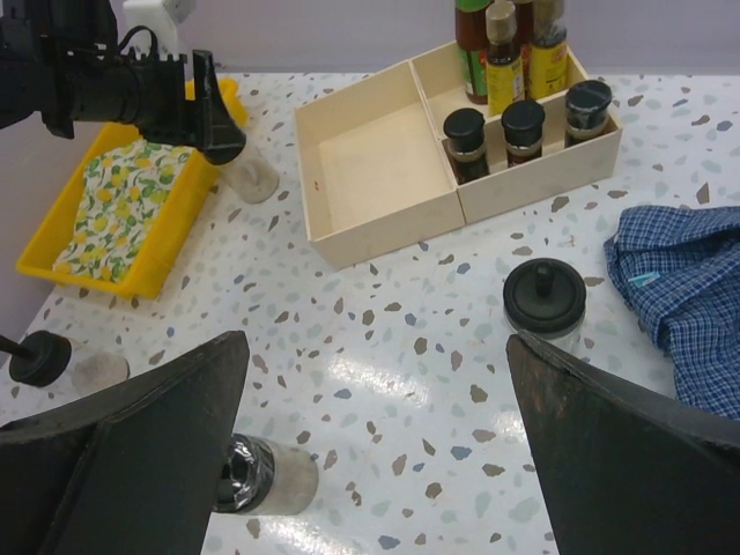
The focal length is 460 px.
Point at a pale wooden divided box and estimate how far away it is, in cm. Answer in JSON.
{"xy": [382, 190], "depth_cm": 58.6}
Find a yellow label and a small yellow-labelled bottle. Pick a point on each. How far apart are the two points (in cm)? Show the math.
Yellow label: pixel (548, 64), depth ≈ 48.2 cm
Small yellow-labelled bottle: pixel (504, 75), depth ≈ 48.5 cm
Gap in the image plane ≈ 4.8 cm
Depth gap = 48.5 − 48.2 = 0.3 cm
Total distance = √(gap in the image plane² + depth gap²) = √(4.8² + 0.3²) = 4.8 cm
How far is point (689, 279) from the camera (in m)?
0.362
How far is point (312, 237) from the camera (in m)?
0.501
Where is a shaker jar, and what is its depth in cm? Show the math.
Pixel: (546, 289)
Edge pixels: (504, 286), (584, 313)
Size in the image = √((584 − 504)² + (313 − 286)²) = 84 px
Real size ≈ 6.2 cm
Depth = focal length × real size / size in the image = 460 × 6.2 / 84 = 34.0 cm
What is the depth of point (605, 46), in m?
0.569
